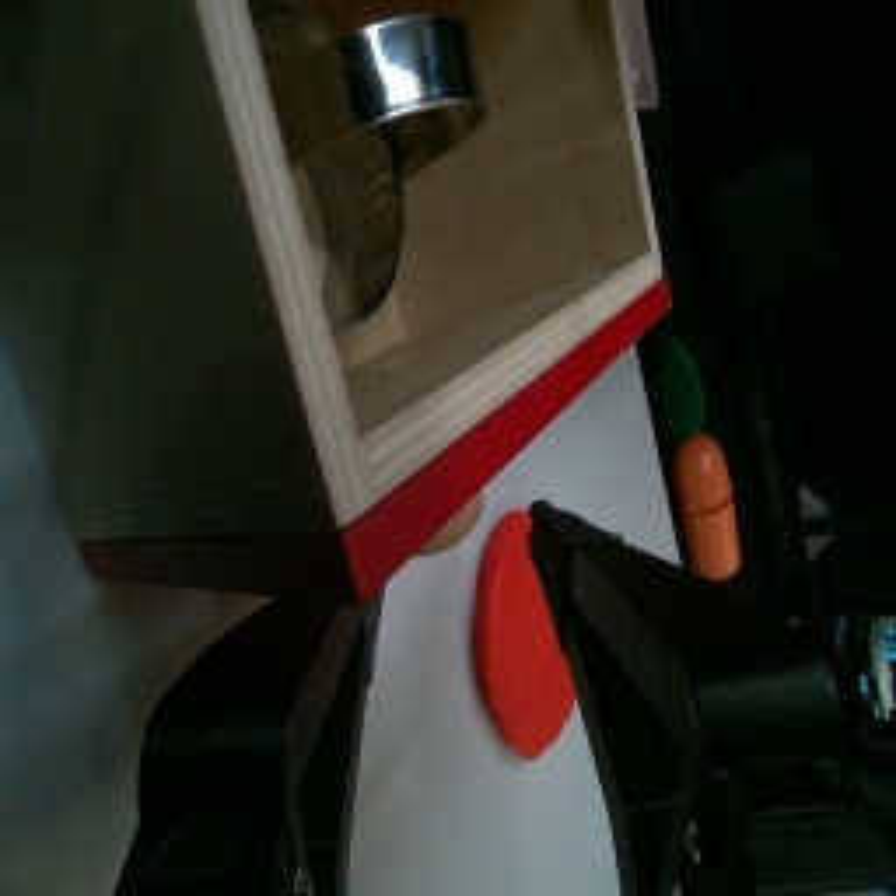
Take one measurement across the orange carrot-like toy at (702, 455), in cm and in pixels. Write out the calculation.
True size ≈ 2.7 cm
Edges: (674, 460), (719, 453)
Size in the image = √((719 − 674)² + (460 − 453)²) = 46 px
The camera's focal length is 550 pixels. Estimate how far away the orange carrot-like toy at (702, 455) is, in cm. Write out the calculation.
Depth = focal length × true size / size in the image = 550 × 2.7 / 46 = 32.3 cm
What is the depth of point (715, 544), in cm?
33.6
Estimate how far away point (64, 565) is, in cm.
9.6
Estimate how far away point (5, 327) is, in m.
0.093
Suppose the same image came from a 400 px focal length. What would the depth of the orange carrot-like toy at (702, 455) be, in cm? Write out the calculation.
Depth = focal length × true size / size in the image = 400 × 2.7 / 46 = 23.5 cm
